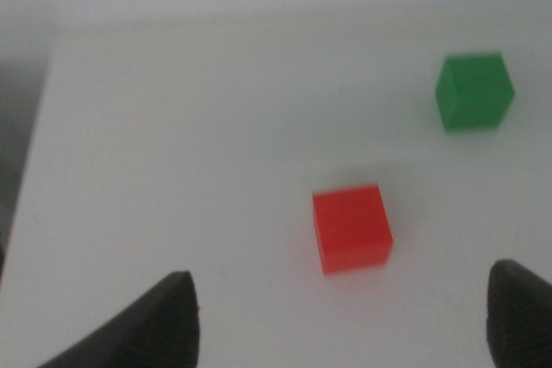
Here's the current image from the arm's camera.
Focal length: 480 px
Question: Sweeping the green cube at pixel (474,91) farther from the red cube at pixel (353,230): fingers go on which side of the green cube at pixel (474,91), left or right, in the camera view?
Answer: left

Question: Which side of the frame, right or left, would you cut away to lose the green cube at pixel (474,91) while keeping the red cube at pixel (353,230)?
Answer: right

